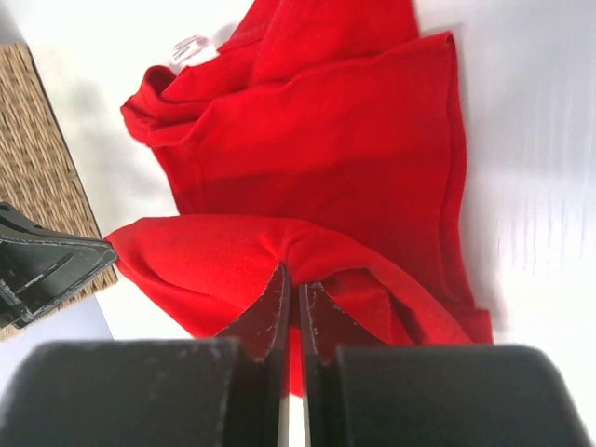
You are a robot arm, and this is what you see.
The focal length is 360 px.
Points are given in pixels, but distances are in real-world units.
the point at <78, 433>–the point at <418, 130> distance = 193 mm
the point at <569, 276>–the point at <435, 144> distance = 95 mm
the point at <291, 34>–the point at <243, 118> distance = 68 mm
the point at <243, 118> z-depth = 251 mm
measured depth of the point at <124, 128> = 383 mm
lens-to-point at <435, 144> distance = 190 mm
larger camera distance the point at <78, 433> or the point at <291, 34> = the point at <291, 34>
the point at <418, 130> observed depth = 192 mm
